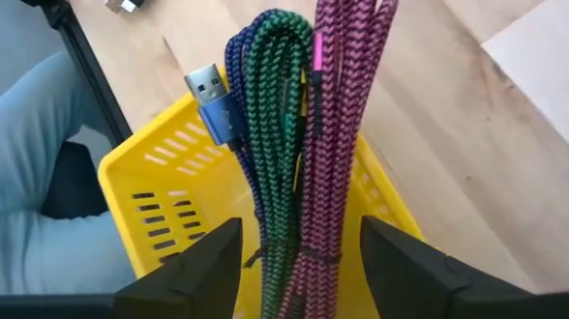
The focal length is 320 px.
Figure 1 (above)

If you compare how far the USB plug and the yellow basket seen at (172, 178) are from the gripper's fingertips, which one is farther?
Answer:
the yellow basket
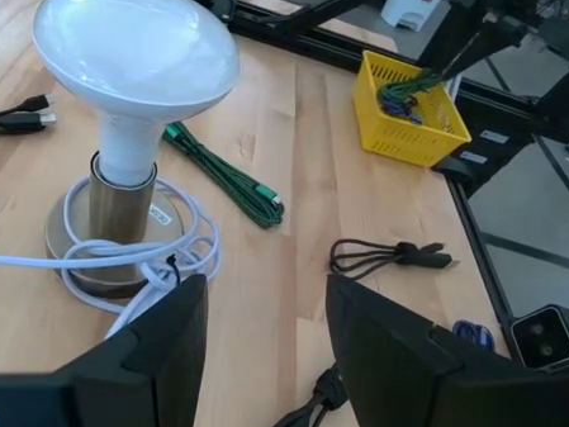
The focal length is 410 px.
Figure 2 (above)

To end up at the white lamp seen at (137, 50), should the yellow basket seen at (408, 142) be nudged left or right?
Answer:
left
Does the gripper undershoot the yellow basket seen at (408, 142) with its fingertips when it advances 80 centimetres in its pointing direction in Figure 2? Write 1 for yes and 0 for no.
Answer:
0
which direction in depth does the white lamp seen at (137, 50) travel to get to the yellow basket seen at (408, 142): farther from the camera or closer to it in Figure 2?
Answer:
farther
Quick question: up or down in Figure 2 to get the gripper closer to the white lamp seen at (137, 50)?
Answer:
up
